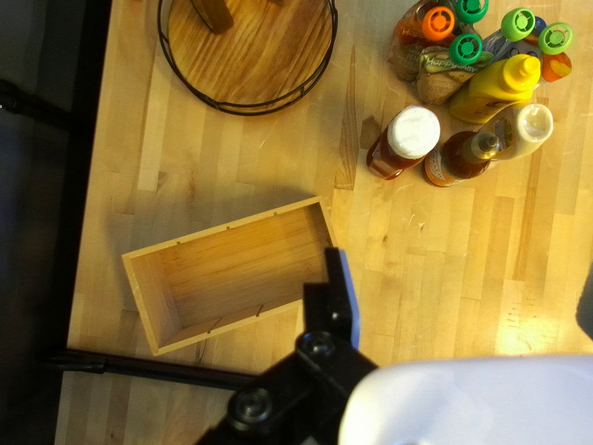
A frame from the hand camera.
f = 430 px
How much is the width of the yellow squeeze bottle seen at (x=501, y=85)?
My estimate is 53 mm.

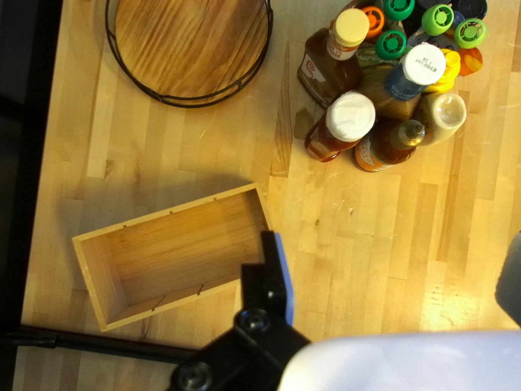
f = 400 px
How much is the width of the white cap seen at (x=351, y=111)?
My estimate is 58 mm.

